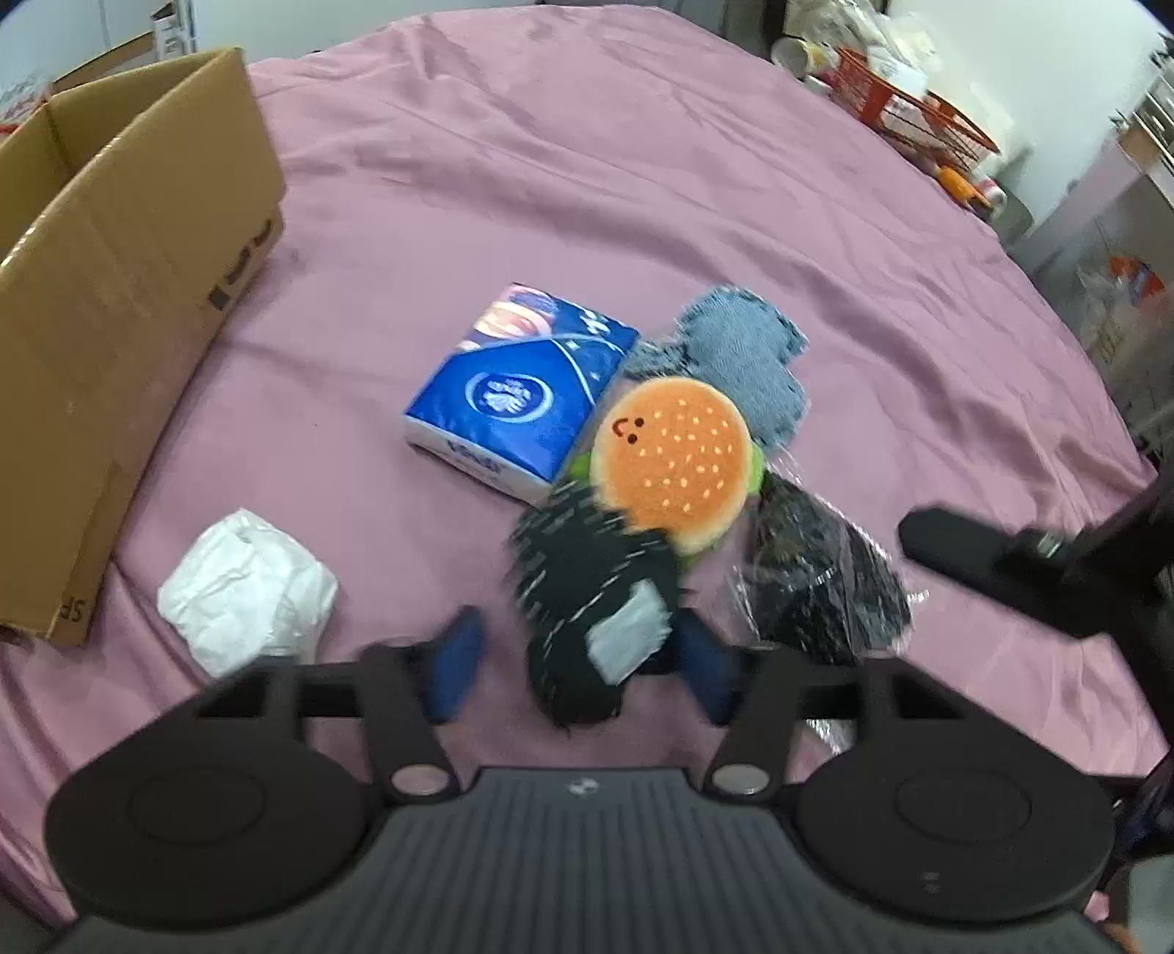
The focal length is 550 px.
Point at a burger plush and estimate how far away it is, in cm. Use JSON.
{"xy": [672, 456], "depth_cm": 14.9}
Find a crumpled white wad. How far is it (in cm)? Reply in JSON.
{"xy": [246, 591], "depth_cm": 11.0}
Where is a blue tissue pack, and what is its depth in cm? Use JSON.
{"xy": [522, 390], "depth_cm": 15.6}
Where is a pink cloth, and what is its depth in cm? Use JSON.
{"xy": [624, 184], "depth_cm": 23.5}
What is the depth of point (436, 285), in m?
0.199
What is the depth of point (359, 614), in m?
0.139
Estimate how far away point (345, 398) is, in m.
0.170
